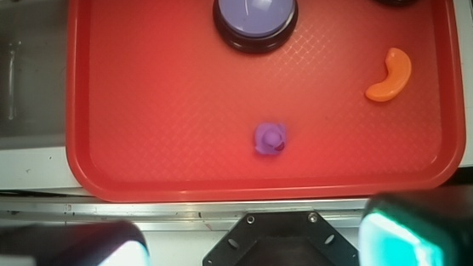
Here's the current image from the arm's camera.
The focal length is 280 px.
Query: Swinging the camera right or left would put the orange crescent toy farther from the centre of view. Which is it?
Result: Left.
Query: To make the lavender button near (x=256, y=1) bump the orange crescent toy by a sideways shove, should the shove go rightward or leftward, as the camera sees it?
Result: Rightward.
